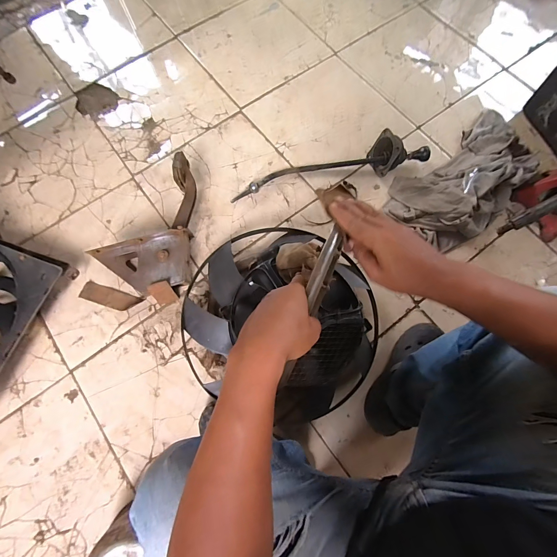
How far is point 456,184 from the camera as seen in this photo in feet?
2.729

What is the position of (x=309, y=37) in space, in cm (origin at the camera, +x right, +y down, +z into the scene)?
(10.4, -80.4, 99.3)

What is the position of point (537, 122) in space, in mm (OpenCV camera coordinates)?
(778, -470, 894)

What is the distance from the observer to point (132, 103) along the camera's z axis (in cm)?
93.7

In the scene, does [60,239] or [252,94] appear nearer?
[60,239]

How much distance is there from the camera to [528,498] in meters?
0.340

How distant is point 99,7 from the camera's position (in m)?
0.991

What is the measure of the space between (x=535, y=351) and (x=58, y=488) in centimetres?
90.9

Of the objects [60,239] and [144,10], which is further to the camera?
[144,10]

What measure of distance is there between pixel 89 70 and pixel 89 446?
43.35 inches

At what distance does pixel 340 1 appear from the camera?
1.026 metres

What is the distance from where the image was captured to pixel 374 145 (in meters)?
0.878

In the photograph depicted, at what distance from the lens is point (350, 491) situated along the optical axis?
38.9cm

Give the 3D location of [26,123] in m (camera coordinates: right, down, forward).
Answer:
(-0.758, -0.466, 0.895)

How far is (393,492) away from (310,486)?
4.93 inches

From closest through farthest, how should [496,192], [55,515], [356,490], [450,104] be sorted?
1. [356,490]
2. [55,515]
3. [496,192]
4. [450,104]

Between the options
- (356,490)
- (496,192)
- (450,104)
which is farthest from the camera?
(450,104)

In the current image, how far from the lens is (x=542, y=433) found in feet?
1.104

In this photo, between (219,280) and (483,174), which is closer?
(219,280)

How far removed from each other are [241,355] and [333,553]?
0.819 ft

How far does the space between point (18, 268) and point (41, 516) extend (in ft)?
1.851

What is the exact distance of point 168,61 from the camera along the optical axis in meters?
0.972

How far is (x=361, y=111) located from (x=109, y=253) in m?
0.844
